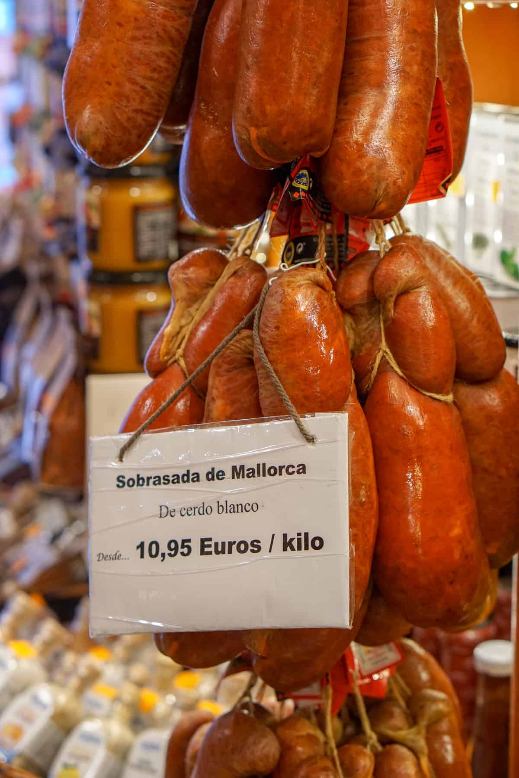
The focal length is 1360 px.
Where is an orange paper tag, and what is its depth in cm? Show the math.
Location: (435, 153)
Opposite edges: (430, 198), (440, 80)
Apparent size = sqrt((440 - 430)^2 + (198 - 80)^2) = 118 px
True size: about 9.1 cm
Distance = focal length * true size / apparent size = 1360 * 9.1 / 118 = 104.9 cm
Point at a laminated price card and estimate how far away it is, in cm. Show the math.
Location: (220, 527)
Opposite edges: (89, 548), (346, 509)
Apparent size = sqrt((346 - 89)^2 + (548 - 509)^2) = 260 px
True size: about 18.1 cm
Distance = focal length * true size / apparent size = 1360 * 18.1 / 260 = 94.7 cm
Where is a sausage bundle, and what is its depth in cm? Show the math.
Location: (433, 435)
Opposite edges: (417, 236), (448, 628)
Apparent size = sqrt((448 - 417)^2 + (628 - 236)^2) = 393 px
True size: about 28.8 cm
Distance = focal length * true size / apparent size = 1360 * 28.8 / 393 = 99.7 cm
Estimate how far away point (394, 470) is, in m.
0.984
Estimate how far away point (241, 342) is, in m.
1.000
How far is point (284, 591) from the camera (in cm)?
93.8
